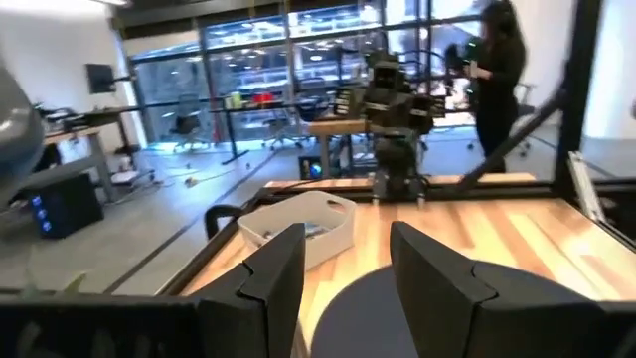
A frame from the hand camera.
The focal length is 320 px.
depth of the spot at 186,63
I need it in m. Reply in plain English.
In this image, the depth of the spot at 186,63 is roughly 4.76 m.
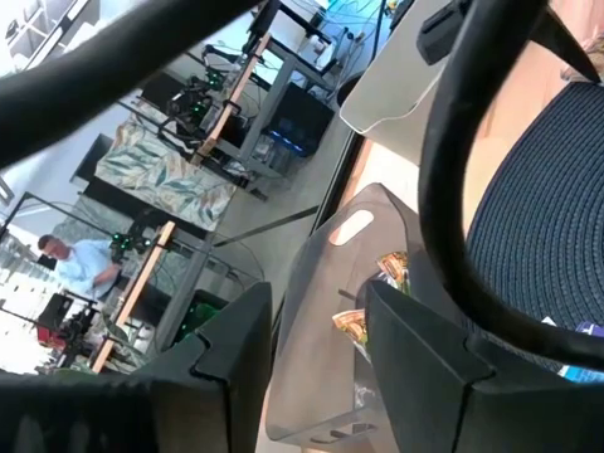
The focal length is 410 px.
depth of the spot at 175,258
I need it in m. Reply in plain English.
In this image, the depth of the spot at 175,258 is roughly 3.15 m.
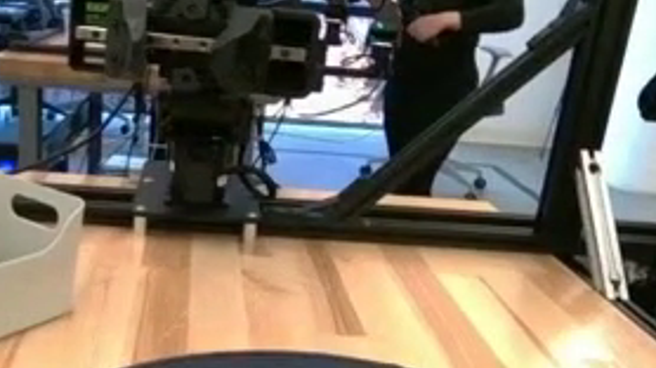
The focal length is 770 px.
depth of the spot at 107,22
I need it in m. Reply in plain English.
In this image, the depth of the spot at 107,22 is roughly 0.56 m.
